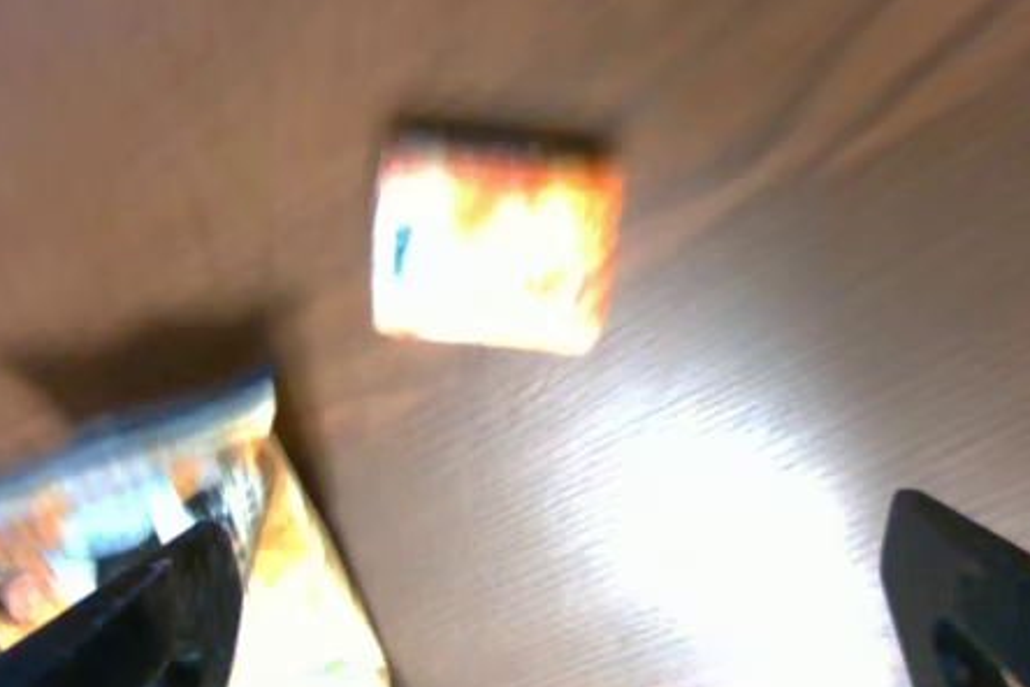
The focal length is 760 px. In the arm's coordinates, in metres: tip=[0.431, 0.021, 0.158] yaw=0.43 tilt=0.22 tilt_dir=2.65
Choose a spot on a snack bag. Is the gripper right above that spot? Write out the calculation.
Snack bag: at (154, 509)
Spot straight below the gripper: (610, 279)
Offset right in the image ≈ -0.139 m
Offset up in the image ≈ -0.068 m
Image right, in the arm's axes = (cos(yaw), sin(yaw)) = (cos(0.43), sin(0.43)) = (0.909, 0.417)
Image up, in the arm's axes = (-sin(yaw), cos(yaw)) = (-0.417, 0.909)
Move = offset right × image right + offset up × image up = -0.139 × (0.909, 0.417) + (-0.068) × (-0.417, 0.909) = (-0.098, -0.120) m
New position = tip + move = (0.431, 0.021) + (-0.098, -0.120) = (0.333, -0.099) m
Length of the move = √((-0.098)² + (-0.120)²) = 0.155 m
Lined up (within 0.02 m)? 0.155 ≥ 0.02, so no
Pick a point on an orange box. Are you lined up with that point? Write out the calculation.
Orange box: at (495, 233)
Spot straight below the gripper: (610, 279)
Offset right in the image ≈ -0.033 m
Offset up in the image ≈ 0.019 m
Image right, in the arm's axes = (cos(yaw), sin(yaw)) = (cos(0.43), sin(0.43)) = (0.909, 0.417)
Image up, in the arm's axes = (-sin(yaw), cos(yaw)) = (-0.417, 0.909)
Move = offset right × image right + offset up × image up = -0.033 × (0.909, 0.417) + 0.019 × (-0.417, 0.909) = (-0.038, 0.004) m
New position = tip + move = (0.431, 0.021) + (-0.038, 0.004) = (0.393, 0.025) m
Length of the move = √((-0.038)² + 0.004²) = 0.038 m
Lined up (within 0.02 m)? 0.038 ≥ 0.02, so no
